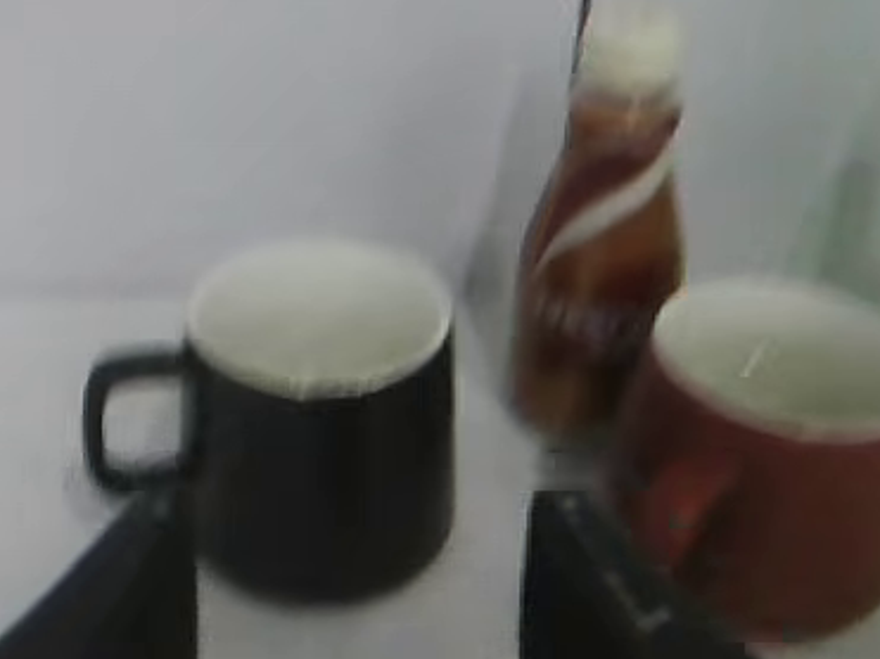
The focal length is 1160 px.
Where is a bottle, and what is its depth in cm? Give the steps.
Pixel: (598, 266)
Edge pixels: (552, 434), (673, 14)
Apparent size = sqrt((673 - 552)^2 + (434 - 14)^2) = 437 px
Physical size: about 15.7 cm
Distance = focal length * physical size / apparent size = 1160 * 15.7 / 437 = 41.7 cm
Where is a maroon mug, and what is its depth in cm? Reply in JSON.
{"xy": [772, 453], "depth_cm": 31.8}
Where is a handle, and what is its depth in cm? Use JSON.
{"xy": [672, 508], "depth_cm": 31.6}
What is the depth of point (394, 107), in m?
0.48
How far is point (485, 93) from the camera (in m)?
0.48
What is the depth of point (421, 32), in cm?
46.5
